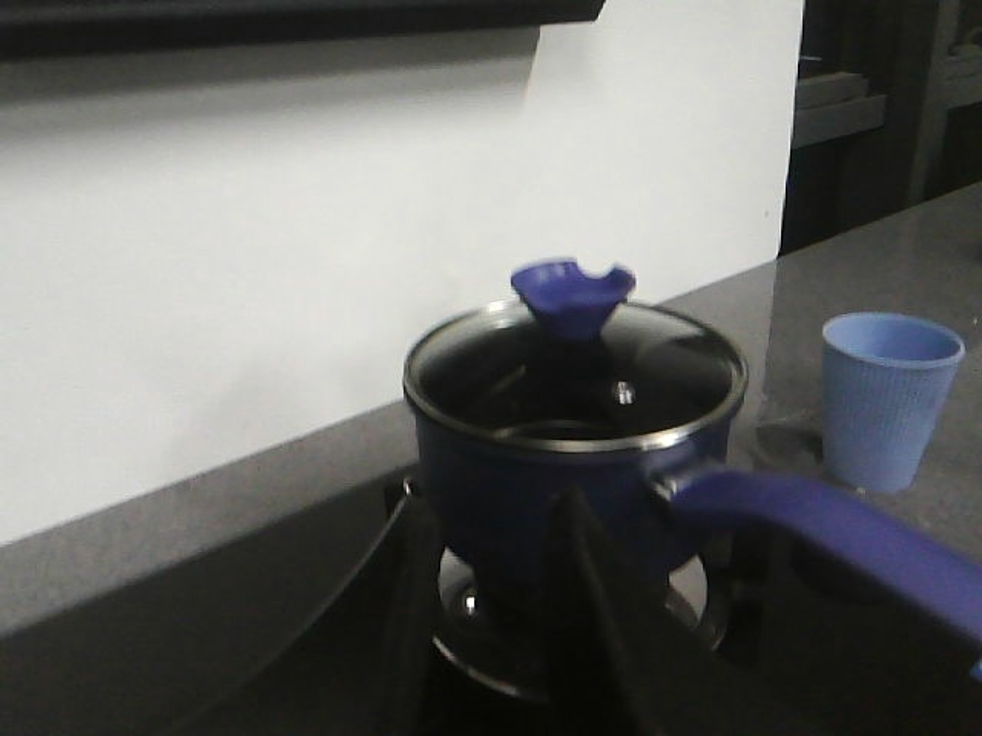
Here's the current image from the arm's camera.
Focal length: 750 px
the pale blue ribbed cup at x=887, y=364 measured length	11.8 cm
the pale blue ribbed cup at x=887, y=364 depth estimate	46.4 cm
